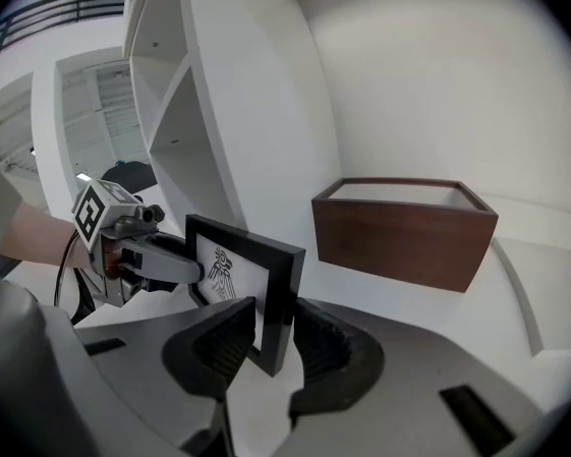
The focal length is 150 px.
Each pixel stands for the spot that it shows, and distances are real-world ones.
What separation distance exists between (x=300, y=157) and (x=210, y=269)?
0.148m

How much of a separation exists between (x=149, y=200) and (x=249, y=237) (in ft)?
2.104

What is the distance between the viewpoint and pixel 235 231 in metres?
0.116

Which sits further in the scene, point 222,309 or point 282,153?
point 282,153

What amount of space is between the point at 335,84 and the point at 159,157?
360mm

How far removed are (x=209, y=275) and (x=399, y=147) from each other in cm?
31.9

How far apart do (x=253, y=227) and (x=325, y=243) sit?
120 millimetres

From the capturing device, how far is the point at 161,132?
0.537 ft

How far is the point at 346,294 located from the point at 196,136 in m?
0.364

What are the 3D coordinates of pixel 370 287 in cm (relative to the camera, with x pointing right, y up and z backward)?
(10.3, -7.1, -16.8)

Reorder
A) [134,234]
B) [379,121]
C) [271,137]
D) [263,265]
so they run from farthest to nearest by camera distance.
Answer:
[379,121]
[134,234]
[271,137]
[263,265]

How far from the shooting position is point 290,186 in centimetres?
15.0

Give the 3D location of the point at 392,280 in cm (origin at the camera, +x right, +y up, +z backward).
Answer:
(13.2, -6.5, -16.7)

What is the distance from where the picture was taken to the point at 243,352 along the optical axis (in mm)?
84

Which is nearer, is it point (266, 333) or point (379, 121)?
point (266, 333)

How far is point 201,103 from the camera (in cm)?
7.7

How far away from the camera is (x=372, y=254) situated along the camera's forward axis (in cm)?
17.1

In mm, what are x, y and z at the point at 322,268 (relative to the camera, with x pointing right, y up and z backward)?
(53, -57, -216)

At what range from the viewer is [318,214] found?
191mm

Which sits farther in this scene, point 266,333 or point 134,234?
point 134,234

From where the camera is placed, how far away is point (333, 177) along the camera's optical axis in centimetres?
23.6

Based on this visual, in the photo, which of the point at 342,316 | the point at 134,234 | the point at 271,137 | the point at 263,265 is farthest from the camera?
the point at 134,234

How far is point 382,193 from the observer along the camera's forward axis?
0.176 metres
